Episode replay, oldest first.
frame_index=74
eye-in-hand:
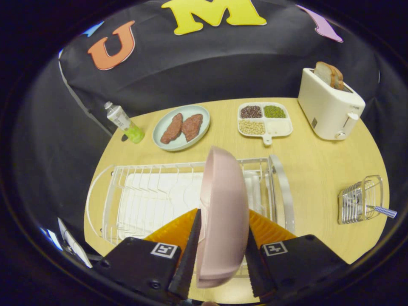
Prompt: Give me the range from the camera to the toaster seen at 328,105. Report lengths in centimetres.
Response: 19.4

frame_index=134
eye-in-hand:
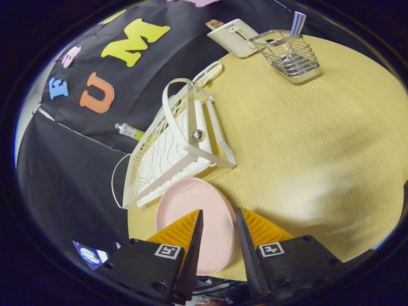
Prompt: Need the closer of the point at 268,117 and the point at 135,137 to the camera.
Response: point at 268,117

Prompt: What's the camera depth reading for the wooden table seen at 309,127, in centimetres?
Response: 13.6

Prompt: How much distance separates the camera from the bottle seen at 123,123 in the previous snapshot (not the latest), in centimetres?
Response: 39.4

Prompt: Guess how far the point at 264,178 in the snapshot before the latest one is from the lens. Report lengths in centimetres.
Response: 28.6

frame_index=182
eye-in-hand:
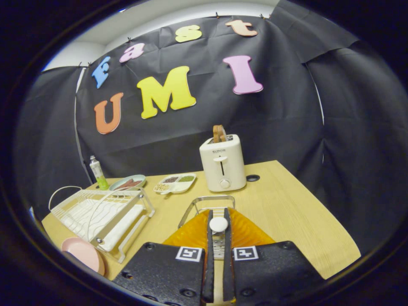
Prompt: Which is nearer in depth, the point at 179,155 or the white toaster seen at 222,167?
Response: white toaster seen at 222,167

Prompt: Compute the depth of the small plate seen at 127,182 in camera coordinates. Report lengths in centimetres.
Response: 60.9

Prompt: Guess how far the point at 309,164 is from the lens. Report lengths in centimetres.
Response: 61.6

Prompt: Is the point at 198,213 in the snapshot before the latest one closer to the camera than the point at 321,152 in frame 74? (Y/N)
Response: Y

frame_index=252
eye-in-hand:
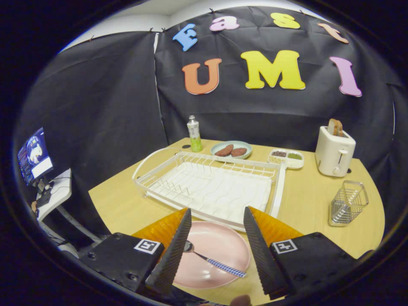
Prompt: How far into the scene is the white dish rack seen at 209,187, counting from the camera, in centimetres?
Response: 41.3

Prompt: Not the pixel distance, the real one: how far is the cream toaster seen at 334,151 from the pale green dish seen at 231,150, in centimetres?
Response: 47.4

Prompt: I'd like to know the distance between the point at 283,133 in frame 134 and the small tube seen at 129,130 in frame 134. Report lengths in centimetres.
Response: 65.0

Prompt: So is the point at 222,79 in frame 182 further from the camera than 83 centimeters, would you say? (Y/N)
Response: N

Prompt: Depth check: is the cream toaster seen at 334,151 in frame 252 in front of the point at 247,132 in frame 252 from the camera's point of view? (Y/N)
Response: Y

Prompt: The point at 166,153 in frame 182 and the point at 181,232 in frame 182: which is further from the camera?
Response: point at 166,153 in frame 182

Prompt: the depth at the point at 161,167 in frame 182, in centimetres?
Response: 76.9

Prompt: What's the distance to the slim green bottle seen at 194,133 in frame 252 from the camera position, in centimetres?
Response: 68.2

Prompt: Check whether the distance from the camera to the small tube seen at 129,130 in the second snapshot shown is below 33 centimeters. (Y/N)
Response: N

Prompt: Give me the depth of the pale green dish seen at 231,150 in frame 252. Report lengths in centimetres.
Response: 66.4

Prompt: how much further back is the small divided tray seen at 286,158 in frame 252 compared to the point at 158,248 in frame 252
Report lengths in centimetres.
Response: 46.2

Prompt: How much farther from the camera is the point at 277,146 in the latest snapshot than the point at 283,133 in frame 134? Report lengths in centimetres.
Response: 55.9

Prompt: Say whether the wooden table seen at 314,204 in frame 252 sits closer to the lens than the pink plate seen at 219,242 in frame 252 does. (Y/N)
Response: N

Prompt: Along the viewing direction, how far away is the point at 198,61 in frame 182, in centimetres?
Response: 61.4

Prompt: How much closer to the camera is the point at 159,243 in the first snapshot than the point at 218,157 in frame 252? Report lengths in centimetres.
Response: 41.0

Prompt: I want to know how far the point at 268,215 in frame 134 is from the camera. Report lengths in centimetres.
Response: 13.2

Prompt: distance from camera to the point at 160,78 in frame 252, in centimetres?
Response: 92.1

